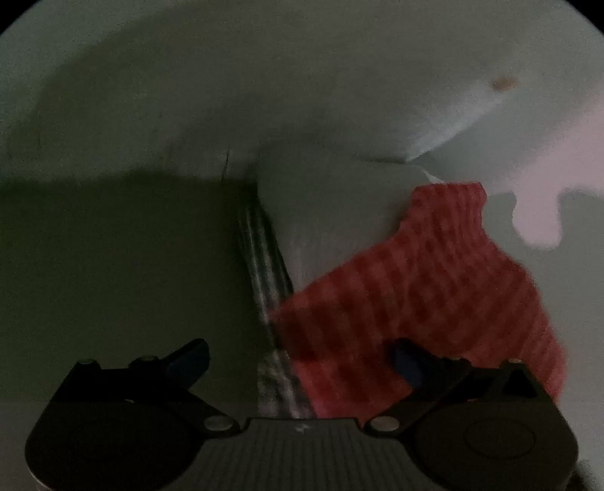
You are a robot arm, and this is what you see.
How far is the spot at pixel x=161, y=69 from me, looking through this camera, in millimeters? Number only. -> 166
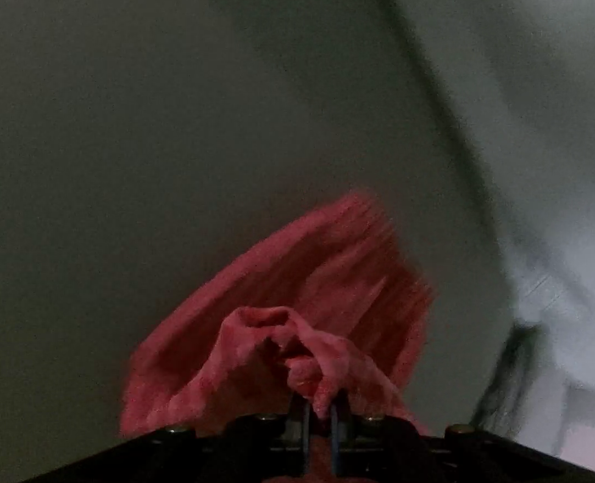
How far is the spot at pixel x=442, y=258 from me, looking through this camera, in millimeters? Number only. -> 464
